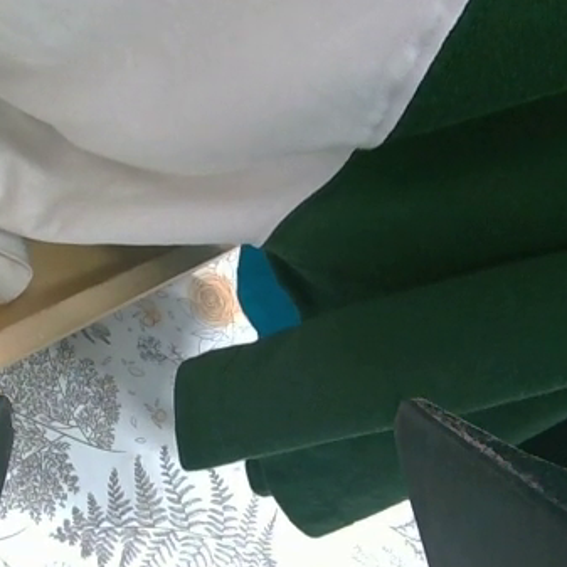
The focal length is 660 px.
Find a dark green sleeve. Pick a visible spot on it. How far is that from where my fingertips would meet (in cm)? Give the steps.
Where the fingertips would meet: at (202, 412), depth ≈ 14.9 cm
Dark green sleeve: at (534, 327), depth ≈ 16.9 cm
Ahead = object depth − fingertip depth = 16.9 − 14.9 = 2.0 cm
Right of the fingertips ≈ 8.5 cm
Down from the fingertips ≈ -1.9 cm
Straight-line distance = √(ahead² + right² + down²) = √(2.0² + 8.5² + (-1.9)²) = 8.9 cm
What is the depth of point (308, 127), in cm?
17.9
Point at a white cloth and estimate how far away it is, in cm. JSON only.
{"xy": [145, 83], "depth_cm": 21.5}
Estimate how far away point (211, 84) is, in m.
0.196
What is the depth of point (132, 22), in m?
0.195
